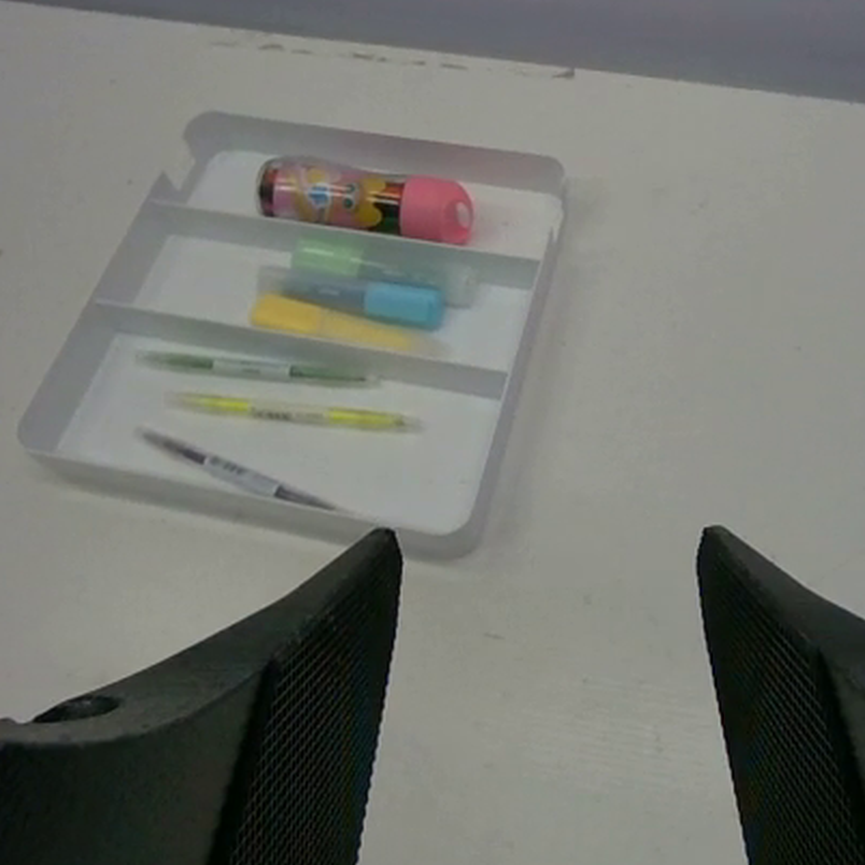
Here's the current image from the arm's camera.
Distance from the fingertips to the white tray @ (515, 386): 13.5 in.
